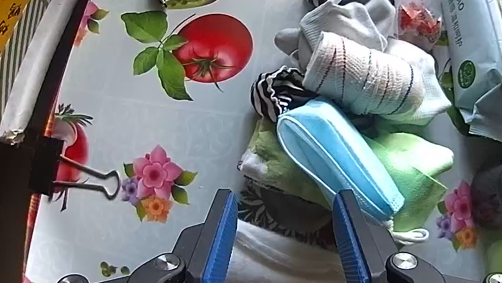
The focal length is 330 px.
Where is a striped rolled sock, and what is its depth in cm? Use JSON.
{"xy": [364, 78], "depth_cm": 19.3}
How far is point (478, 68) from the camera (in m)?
0.23
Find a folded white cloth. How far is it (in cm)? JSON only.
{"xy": [284, 265], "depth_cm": 19.4}
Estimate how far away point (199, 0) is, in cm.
28.4
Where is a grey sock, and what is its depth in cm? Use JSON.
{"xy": [338, 20], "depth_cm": 22.2}
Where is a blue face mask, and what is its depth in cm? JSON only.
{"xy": [338, 158], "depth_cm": 17.5}
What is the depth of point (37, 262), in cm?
19.7
